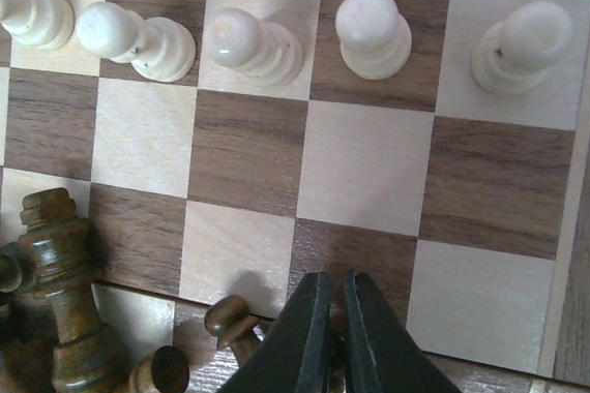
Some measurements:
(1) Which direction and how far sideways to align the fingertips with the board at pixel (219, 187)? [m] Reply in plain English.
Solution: Roughly 0.031 metres to the left for the board at pixel (219, 187).
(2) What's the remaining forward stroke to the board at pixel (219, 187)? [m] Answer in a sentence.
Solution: That'd be 0.020 metres.
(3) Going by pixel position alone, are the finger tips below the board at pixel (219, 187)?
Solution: Yes.
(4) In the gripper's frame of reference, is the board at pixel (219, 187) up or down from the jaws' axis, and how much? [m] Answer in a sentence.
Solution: It's 0.018 metres up.
